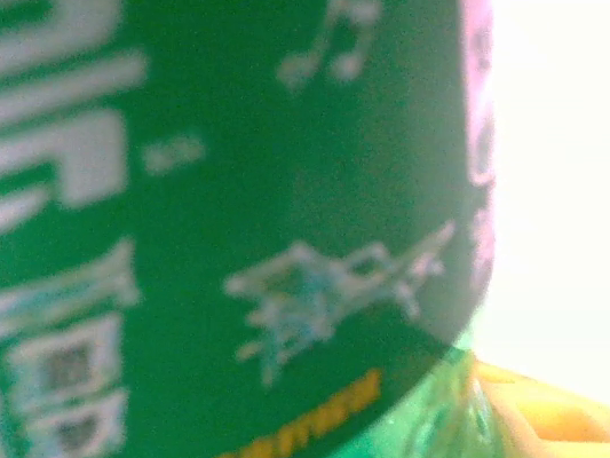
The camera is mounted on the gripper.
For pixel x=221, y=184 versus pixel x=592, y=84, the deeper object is pixel x=592, y=84.
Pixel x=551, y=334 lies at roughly 6.4 in from the camera.
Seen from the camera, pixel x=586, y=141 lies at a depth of 5.9 in.
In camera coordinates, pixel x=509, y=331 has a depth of 6.5 in.
